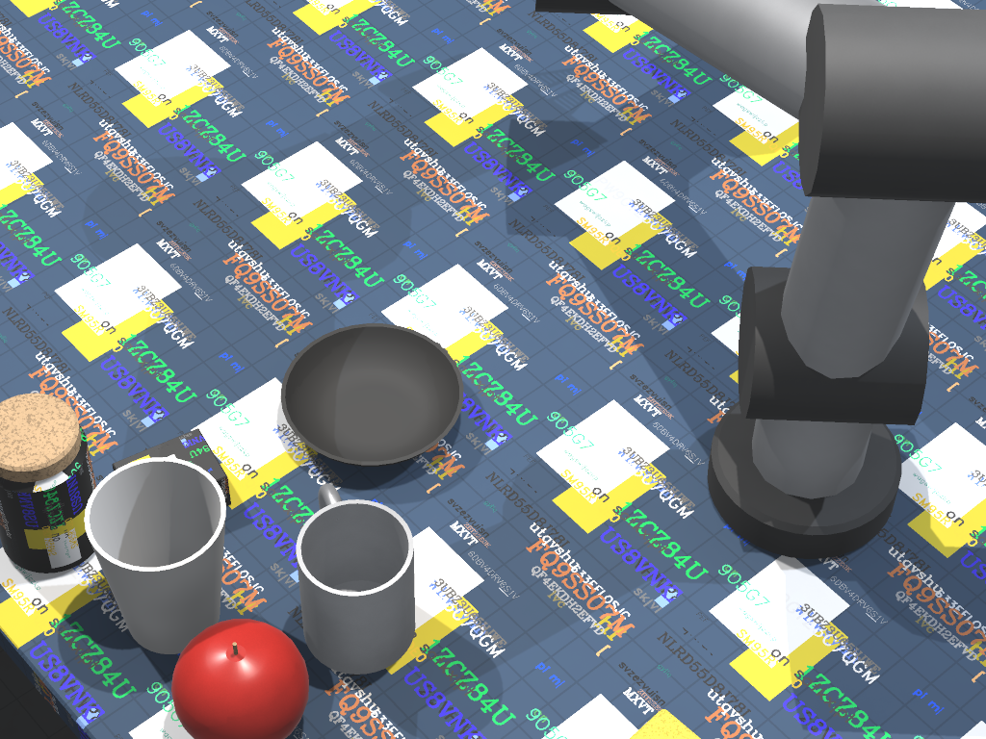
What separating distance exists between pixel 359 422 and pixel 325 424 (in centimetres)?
2.3

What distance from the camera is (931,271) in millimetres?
1567

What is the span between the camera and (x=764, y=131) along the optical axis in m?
1.658

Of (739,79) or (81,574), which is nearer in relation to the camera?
(739,79)

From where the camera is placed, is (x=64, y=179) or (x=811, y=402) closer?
(x=811, y=402)

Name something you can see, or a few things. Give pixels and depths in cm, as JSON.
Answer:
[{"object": "mug", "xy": [356, 563], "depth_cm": 136.4}, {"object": "cup", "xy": [159, 533], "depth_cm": 134.8}]

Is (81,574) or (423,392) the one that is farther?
(423,392)

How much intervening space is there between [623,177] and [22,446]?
53.7cm

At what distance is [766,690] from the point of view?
1336 mm

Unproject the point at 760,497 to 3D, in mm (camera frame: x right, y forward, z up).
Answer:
(174, 1388, -84)

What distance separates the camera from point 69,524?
1.347 metres

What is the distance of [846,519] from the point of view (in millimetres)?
1379

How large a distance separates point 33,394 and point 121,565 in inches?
5.66

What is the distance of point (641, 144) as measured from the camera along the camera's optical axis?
5.402ft

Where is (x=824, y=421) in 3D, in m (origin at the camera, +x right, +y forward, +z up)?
(0.207, 1.327, -0.033)

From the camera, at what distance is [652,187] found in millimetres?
1617

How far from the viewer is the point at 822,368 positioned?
1276mm

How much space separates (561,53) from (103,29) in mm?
370
